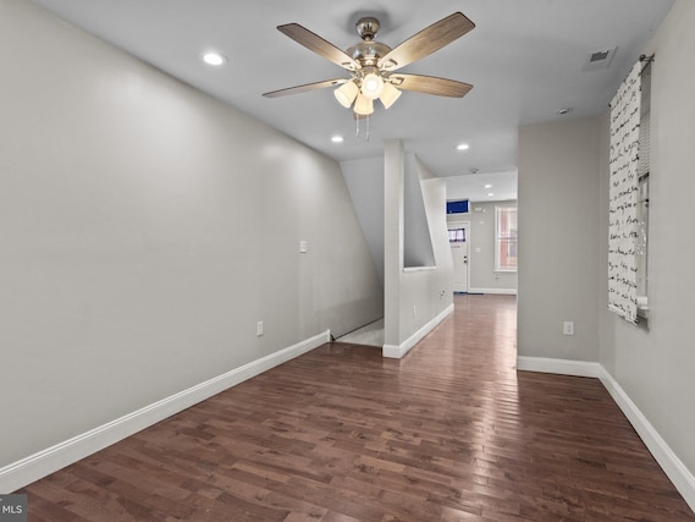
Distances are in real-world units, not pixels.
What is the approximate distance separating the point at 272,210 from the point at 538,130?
2672 mm

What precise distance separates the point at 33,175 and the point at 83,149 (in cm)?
31

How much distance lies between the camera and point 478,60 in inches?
95.4

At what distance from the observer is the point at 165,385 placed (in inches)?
101

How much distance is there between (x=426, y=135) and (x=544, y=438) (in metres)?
2.89

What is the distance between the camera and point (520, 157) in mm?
3685

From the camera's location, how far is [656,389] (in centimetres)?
218

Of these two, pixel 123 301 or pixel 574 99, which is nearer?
pixel 123 301

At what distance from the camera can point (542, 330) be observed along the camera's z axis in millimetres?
3697

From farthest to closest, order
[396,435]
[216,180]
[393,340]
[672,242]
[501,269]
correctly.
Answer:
[501,269] → [393,340] → [216,180] → [396,435] → [672,242]

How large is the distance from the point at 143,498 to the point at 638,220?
10.5 ft

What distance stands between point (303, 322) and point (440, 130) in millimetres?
2511

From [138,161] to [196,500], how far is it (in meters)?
1.99

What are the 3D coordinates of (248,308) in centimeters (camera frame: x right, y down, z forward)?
(-90, 43, 336)

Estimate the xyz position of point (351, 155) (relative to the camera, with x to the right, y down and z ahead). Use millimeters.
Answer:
(41, -1344, 4775)

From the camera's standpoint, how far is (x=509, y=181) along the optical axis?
724 centimetres

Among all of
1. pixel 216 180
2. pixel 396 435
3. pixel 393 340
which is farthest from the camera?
pixel 393 340

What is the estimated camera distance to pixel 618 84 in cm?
280

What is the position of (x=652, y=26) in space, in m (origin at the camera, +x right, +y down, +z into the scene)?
(1.65, -1.27, 2.09)

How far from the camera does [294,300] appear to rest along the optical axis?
4.06m

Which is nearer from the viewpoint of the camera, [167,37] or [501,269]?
[167,37]

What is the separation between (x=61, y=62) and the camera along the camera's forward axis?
1.95m
